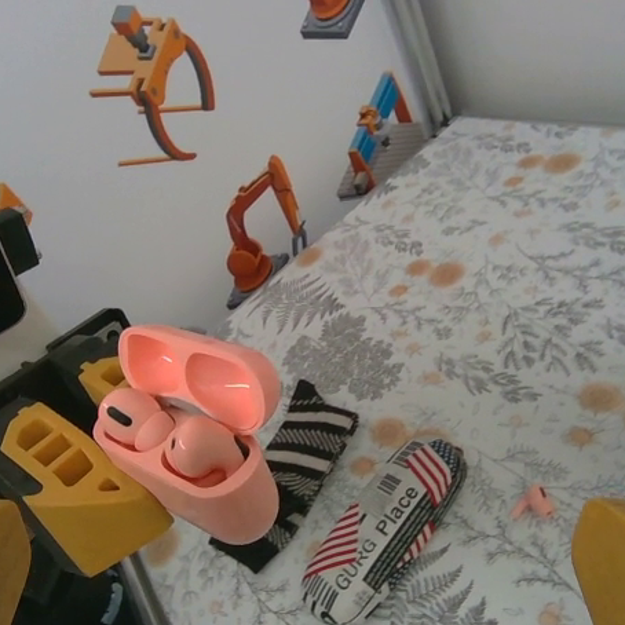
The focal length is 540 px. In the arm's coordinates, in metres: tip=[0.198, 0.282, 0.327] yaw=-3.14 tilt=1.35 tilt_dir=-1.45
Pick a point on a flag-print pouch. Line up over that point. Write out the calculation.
Flag-print pouch: at (386, 529)
Where the gripper would land: below the image
Gap right in the image ≈ -0.069 m
Gap up in the image ≈ 0.155 m
Image right, in the arm's axes = (cos(yaw), sin(yaw)) = (cos(-3.14), sin(-3.14)) = (-1.000, -0.002)
Image up, in the arm's axes = (-sin(yaw), cos(yaw)) = (0.002, -1.000)
Move = gap right × image right + gap up × image up = -0.069 × (-1.000, -0.002) + 0.155 × (0.002, -1.000) = (0.069, -0.155) m
Target = tip + move = (0.198, 0.282) + (0.069, -0.155) = (0.267, 0.127) m
Length of the move = √(0.069² + (-0.155)²) = 0.170 m
Already lined up (within 0.02 m)? 0.170 ≥ 0.02, so no
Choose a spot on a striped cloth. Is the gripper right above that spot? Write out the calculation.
Striped cloth: at (303, 454)
Where the gripper would land: below the image
Gap right in the image ≈ -0.143 m
Gap up in the image ≈ 0.256 m
Image right, in the arm's axes = (cos(yaw), sin(yaw)) = (cos(-3.14), sin(-3.14)) = (-1.000, -0.002)
Image up, in the arm's axes = (-sin(yaw), cos(yaw)) = (0.002, -1.000)
Move = gap right × image right + gap up × image up = -0.143 × (-1.000, -0.002) + 0.256 × (0.002, -1.000) = (0.144, -0.256) m
Target = tip + move = (0.198, 0.282) + (0.144, -0.256) = (0.342, 0.026) m
Length of the move = √(0.144² + (-0.256)²) = 0.294 m
Lined up (within 0.02 m)? 0.294 ≥ 0.02, so no
